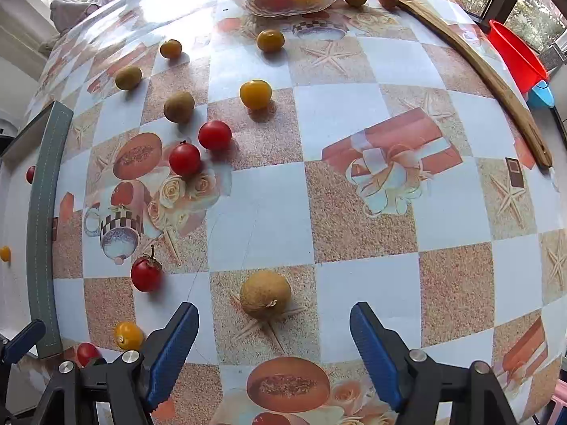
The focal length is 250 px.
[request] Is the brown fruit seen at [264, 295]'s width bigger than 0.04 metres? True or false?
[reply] False
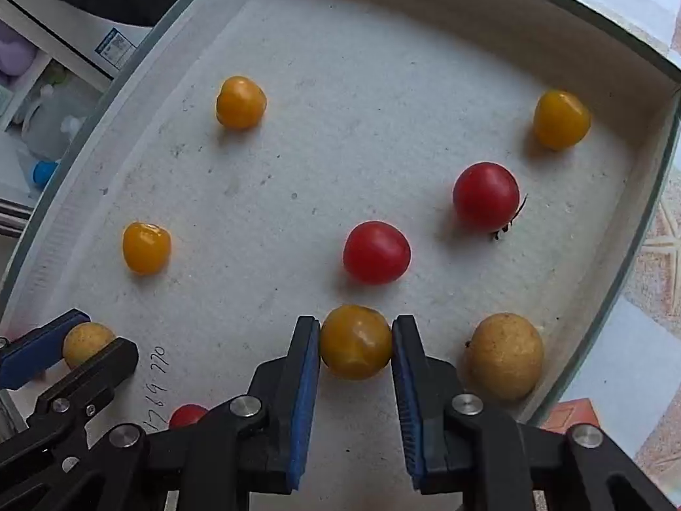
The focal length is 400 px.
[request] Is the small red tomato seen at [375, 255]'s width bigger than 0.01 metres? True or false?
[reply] True
